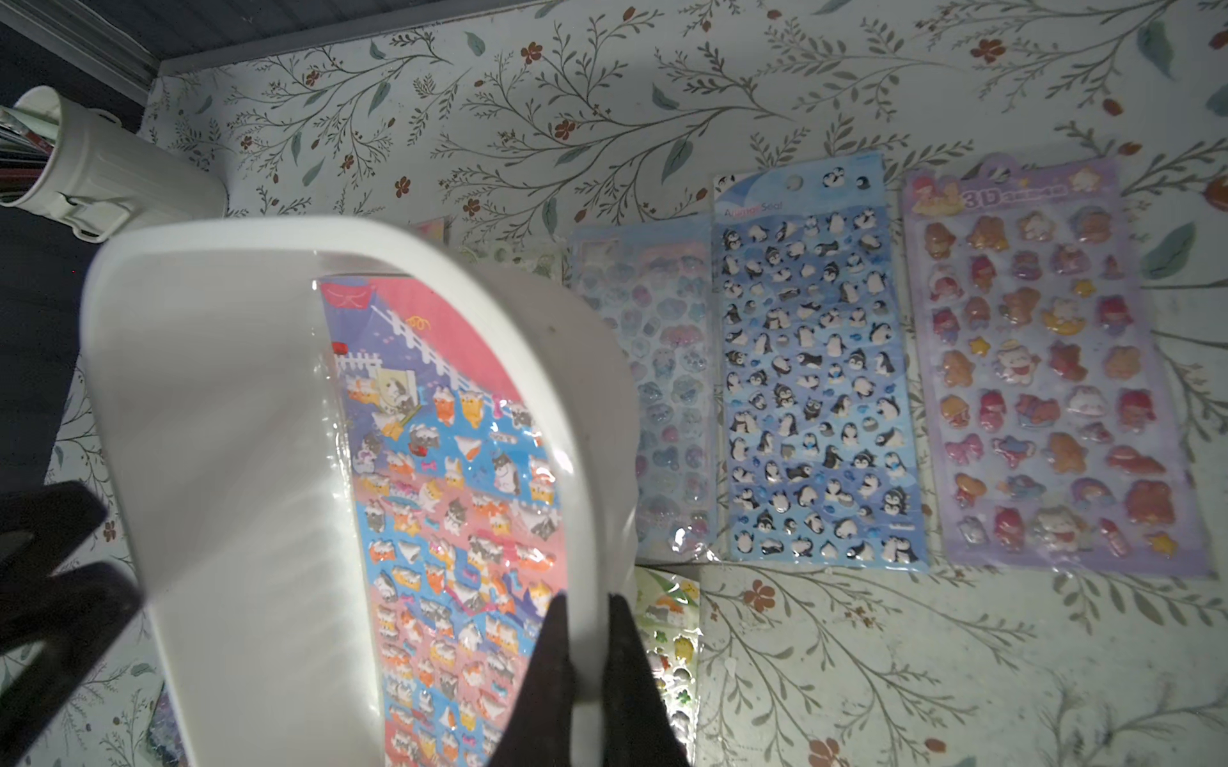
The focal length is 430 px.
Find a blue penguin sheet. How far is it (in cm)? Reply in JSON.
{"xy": [825, 491], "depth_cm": 23.7}
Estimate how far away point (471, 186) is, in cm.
34.2
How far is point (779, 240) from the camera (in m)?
0.26
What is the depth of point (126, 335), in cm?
11.3
